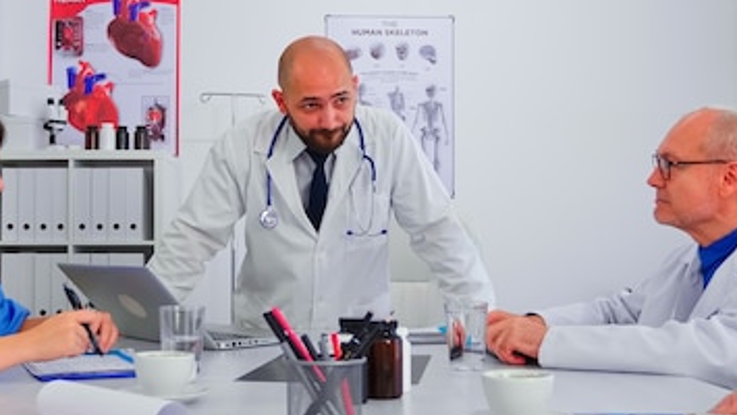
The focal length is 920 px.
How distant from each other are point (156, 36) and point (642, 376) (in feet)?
10.7

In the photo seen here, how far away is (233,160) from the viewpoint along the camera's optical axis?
256 centimetres

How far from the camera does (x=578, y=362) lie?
60.4 inches

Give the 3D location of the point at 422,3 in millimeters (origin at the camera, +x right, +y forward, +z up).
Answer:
(250, 4335, 953)

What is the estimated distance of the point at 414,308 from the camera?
285cm

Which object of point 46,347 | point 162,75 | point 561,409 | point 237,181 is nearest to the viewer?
point 561,409

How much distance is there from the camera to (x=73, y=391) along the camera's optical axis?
97 centimetres

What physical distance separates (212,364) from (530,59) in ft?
10.3

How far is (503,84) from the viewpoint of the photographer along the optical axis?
14.3 feet

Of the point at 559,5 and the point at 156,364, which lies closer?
the point at 156,364

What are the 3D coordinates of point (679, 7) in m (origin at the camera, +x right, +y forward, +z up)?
(1.46, 4.40, 0.94)

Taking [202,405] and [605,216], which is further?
[605,216]

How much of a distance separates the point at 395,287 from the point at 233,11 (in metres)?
1.95

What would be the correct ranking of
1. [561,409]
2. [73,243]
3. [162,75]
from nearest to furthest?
[561,409], [73,243], [162,75]

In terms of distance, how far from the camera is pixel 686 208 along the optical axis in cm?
190

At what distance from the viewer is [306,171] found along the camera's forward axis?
2575 mm

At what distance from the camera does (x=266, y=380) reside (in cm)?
138

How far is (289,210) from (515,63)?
218 cm

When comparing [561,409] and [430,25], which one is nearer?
[561,409]

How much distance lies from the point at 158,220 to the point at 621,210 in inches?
84.0

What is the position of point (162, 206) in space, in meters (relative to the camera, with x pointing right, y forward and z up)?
(-0.81, 3.60, 0.00)

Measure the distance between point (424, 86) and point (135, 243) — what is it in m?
1.57

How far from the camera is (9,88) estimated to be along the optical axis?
149 inches
